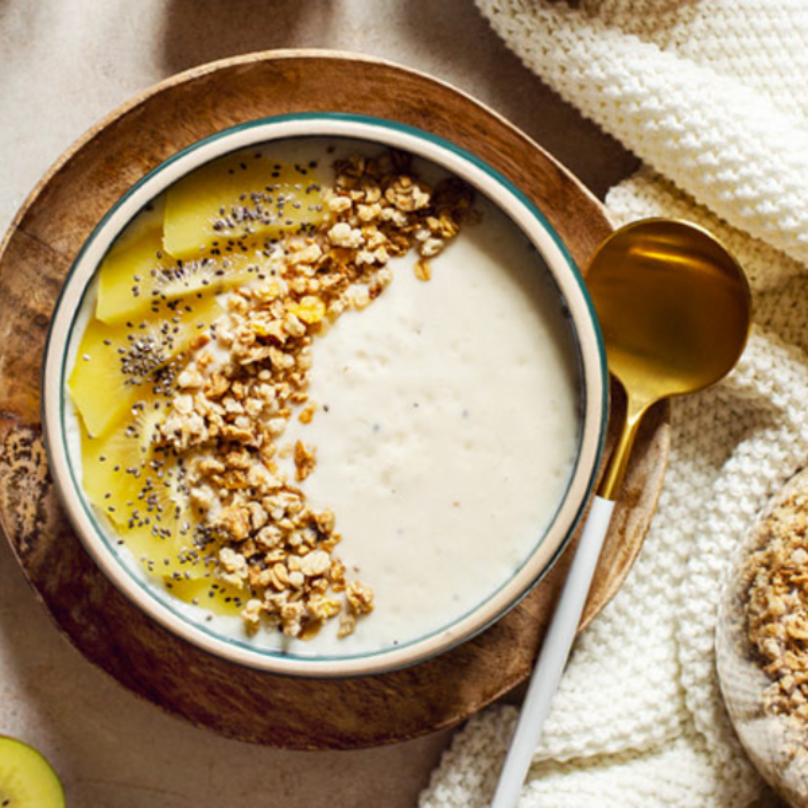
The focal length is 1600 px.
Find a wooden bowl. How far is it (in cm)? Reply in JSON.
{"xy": [27, 454], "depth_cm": 48.7}
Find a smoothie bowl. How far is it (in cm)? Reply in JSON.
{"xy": [322, 396], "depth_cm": 46.1}
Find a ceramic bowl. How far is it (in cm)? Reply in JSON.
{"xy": [571, 311], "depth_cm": 45.0}
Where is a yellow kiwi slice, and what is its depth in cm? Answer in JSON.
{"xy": [167, 275], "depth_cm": 46.1}
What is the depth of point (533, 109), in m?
0.538
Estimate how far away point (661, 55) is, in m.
0.503
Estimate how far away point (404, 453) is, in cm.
45.8
